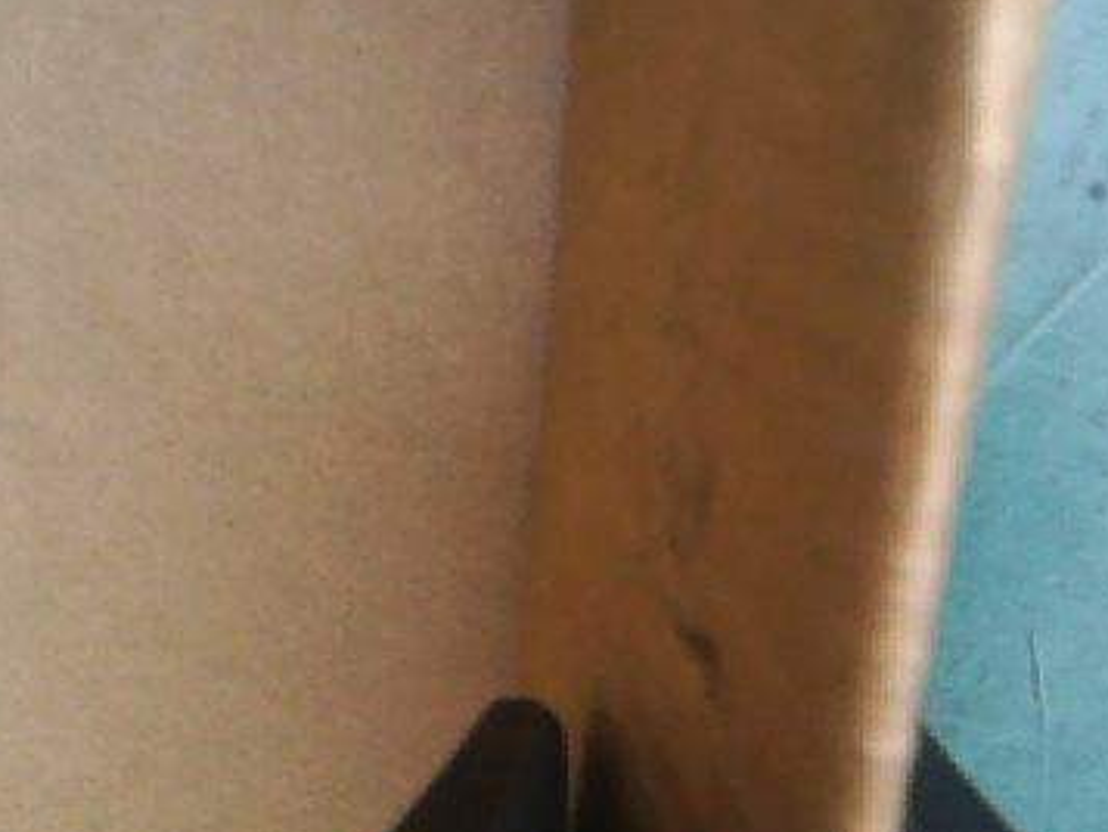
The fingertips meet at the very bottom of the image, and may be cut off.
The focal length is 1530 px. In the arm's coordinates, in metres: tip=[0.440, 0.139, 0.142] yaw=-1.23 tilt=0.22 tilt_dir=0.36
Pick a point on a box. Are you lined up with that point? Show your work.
Box: at (88, 361)
Going straight down, the gripper lands at: (689, 621)
Offset right in the image ≈ -0.067 m
Offset up in the image ≈ 0.029 m
Image right, in the arm's axes = (cos(yaw), sin(yaw)) = (cos(-1.23), sin(-1.23)) = (0.334, -0.942)
Image up, in the arm's axes = (-sin(yaw), cos(yaw)) = (0.942, 0.334)
Move = offset right × image right + offset up × image up = -0.067 × (0.334, -0.942) + 0.029 × (0.942, 0.334) = (0.005, 0.073) m
Target = tip + move = (0.440, 0.139) + (0.005, 0.073) = (0.445, 0.212) m
Distance to move = √(0.005² + 0.073²) = 0.073 m
Lined up (within 0.02 m)? 0.073 ≥ 0.02, so no
